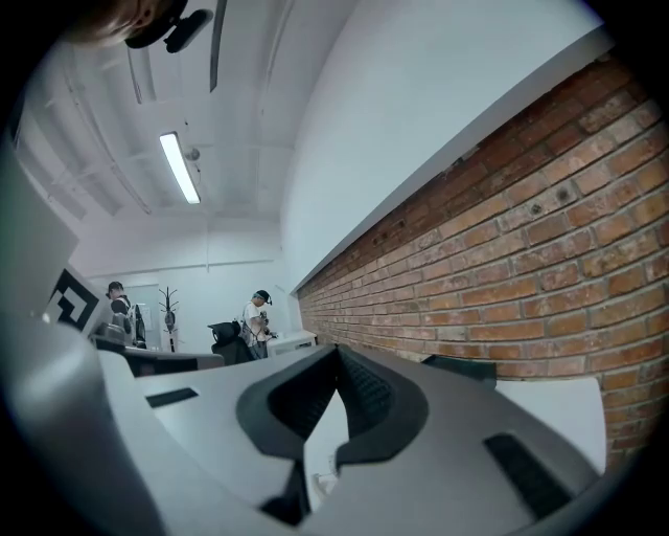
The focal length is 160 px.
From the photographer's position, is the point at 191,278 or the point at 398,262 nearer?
the point at 398,262

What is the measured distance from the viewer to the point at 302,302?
2542 mm

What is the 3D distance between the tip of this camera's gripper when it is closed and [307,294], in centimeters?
215.0

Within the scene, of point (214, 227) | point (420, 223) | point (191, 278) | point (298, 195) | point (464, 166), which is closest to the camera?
point (464, 166)

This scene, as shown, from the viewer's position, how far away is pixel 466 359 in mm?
400

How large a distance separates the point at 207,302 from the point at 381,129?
335.6 centimetres

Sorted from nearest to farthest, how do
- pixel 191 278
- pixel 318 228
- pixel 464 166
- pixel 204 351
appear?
pixel 464 166, pixel 318 228, pixel 204 351, pixel 191 278

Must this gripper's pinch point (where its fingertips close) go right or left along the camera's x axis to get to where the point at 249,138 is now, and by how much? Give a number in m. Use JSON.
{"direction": "left", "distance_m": 1.134}

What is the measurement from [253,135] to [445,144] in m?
2.312

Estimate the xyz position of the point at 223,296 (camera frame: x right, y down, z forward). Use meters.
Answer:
(-2.076, 0.528, 2.520)

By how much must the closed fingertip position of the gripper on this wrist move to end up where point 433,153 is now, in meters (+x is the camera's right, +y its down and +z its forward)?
(0.274, -0.369, 0.234)

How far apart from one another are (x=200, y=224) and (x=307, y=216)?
2.896 meters

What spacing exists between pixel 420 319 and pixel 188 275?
3592 millimetres

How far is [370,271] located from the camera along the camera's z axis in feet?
2.891

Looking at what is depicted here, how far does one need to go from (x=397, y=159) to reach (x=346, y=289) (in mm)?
879

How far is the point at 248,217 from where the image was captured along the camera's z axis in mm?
3099

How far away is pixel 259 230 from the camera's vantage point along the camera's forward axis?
123.00 inches

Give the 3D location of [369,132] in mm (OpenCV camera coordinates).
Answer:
(142, -582, 551)

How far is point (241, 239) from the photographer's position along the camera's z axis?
2.932 m

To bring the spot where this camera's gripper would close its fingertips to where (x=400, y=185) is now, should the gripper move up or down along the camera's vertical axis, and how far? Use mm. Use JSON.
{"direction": "up", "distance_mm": 326}

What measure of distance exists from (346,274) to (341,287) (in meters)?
0.136

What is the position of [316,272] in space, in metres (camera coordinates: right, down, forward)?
(-0.205, 0.048, 1.585)

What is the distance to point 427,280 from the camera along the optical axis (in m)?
0.562

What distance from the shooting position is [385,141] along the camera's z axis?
0.488 metres

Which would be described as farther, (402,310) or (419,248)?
(402,310)

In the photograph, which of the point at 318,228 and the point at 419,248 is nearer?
the point at 419,248

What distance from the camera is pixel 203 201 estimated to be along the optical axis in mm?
2364
